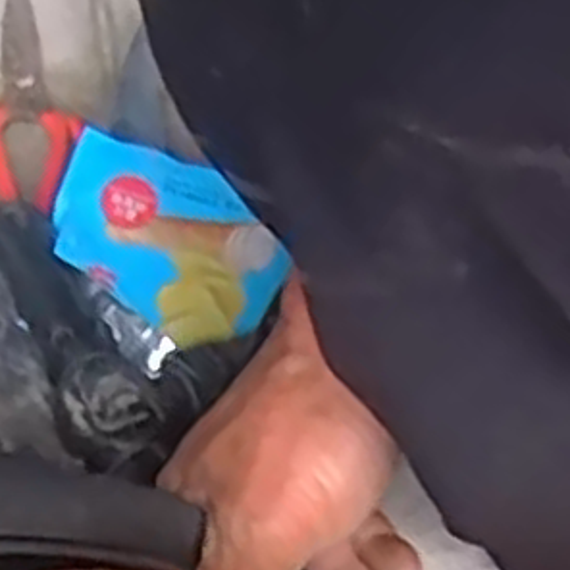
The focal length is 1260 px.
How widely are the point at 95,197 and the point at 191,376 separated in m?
0.10

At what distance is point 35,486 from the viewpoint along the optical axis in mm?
375

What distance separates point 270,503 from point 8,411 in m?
0.21

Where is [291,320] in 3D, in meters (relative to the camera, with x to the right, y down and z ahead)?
(0.002, 0.011, 0.383)

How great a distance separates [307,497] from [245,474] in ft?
0.06

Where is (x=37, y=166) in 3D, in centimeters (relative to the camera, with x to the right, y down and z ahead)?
(-13.2, -6.3, 66.3)

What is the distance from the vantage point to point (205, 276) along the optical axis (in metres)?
0.56

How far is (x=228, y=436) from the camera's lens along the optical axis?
1.227 feet

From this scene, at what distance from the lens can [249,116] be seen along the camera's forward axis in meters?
0.19

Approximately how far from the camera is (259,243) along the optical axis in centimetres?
58.4

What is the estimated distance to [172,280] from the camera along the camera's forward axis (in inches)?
22.00

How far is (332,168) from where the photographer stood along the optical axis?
7.82 inches

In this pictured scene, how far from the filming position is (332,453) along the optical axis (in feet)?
1.19

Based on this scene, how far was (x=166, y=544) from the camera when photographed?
37.2 cm

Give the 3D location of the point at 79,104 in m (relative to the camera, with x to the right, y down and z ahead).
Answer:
(-0.114, -0.100, 0.687)

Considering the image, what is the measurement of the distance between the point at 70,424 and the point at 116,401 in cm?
2.1
